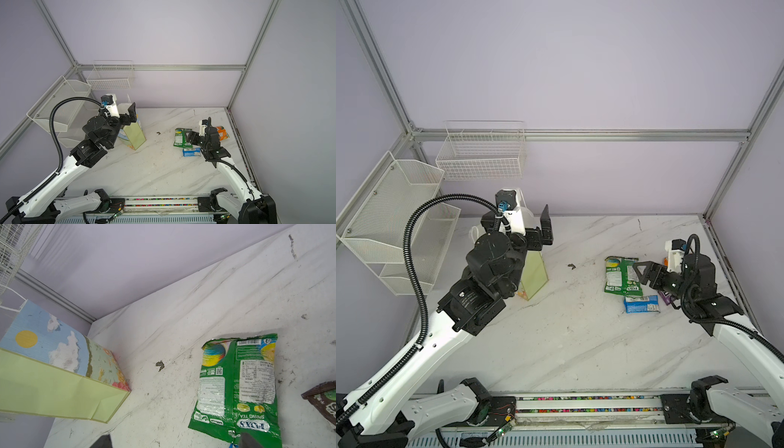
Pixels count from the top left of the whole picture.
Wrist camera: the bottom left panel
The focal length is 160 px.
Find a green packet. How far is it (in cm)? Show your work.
Pixel: (236, 385)
Opposite edges: (197, 397), (276, 394)
Size in the image = sqrt((276 - 197)^2 + (397 - 394)^2) = 79 px
Real size: about 11.8 cm
Distance from the camera = focal length * real size / size in the image = 160 * 11.8 / 79 = 23.9 cm
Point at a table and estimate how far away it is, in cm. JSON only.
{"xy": [169, 336], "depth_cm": 43.6}
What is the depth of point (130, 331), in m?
0.565
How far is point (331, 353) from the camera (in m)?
0.223
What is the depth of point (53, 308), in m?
0.743
